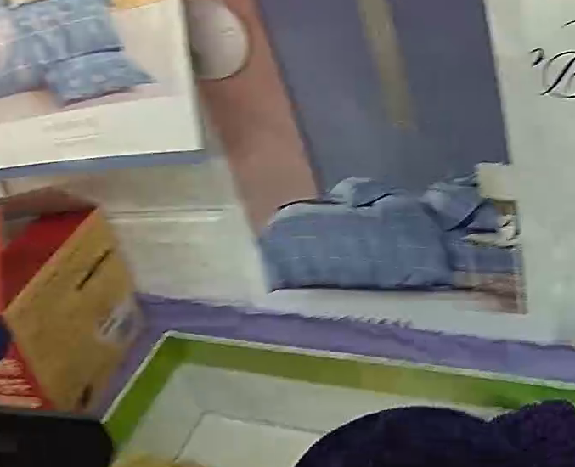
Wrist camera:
pixel [553, 231] distance to camera (centimetres) = 32
pixel [479, 169] camera range (centimetres) = 31
depth excess of pixel [323, 380] over pixel [397, 38] (centimetres) = 4
pixel [245, 295] depth from viewpoint (centimetres) = 45
pixel [423, 239] distance from viewpoint (centimetres) = 36
